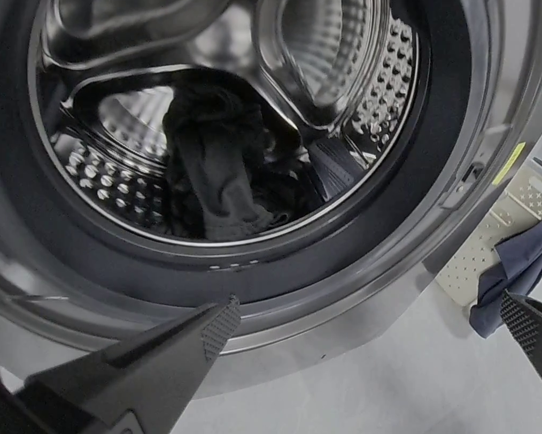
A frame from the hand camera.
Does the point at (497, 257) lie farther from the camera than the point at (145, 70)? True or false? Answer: True.
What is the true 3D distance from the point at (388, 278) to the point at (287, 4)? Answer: 40cm.
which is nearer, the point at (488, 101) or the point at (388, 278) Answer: The point at (488, 101).
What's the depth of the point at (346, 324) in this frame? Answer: 40cm.
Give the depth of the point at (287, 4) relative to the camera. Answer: 32cm.
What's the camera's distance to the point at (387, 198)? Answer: 27cm.
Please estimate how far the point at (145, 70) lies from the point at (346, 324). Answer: 47cm.
